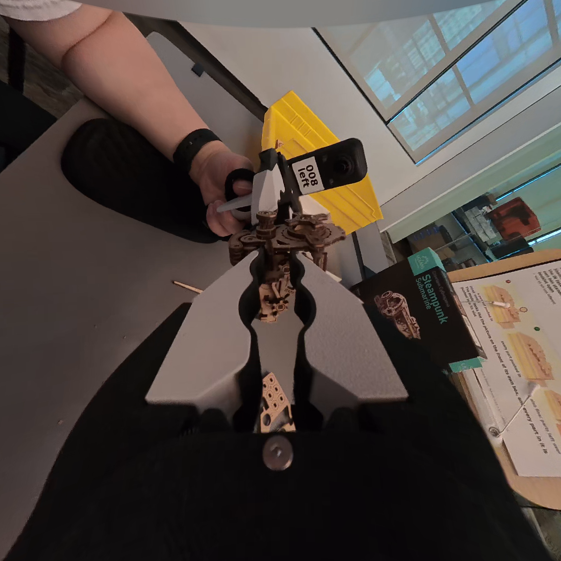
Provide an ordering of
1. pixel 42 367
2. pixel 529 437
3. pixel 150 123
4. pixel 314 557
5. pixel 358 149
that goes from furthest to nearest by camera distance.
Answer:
pixel 529 437 → pixel 150 123 → pixel 358 149 → pixel 42 367 → pixel 314 557

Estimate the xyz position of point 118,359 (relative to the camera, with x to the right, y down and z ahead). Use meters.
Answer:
(-0.136, 0.066, 0.221)

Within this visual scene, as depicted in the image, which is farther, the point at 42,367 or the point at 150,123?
the point at 150,123

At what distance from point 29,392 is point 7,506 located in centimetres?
6.1

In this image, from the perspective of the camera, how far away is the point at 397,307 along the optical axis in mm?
453

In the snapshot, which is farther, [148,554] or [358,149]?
[358,149]

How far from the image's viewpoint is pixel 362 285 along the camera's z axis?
527 mm

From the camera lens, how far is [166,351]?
0.253 ft

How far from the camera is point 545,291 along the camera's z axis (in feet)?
1.336

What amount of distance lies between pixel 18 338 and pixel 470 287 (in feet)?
1.960

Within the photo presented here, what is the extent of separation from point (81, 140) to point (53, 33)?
0.114m

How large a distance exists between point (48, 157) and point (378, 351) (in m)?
0.342

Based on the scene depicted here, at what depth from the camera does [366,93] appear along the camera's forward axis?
253.4cm

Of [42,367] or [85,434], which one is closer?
[85,434]

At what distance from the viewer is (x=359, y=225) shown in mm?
608

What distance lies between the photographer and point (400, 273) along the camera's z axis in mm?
467

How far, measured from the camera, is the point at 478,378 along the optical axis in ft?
1.284

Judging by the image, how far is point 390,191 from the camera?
135.00 inches

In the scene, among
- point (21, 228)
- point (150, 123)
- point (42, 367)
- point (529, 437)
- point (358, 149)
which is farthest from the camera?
point (529, 437)

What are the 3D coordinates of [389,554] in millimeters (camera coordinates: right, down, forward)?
(16, 41, 40)

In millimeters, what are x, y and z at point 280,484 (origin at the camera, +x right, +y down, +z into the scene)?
(0, 36, 47)

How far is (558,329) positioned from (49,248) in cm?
63.6

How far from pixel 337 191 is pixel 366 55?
8.714ft
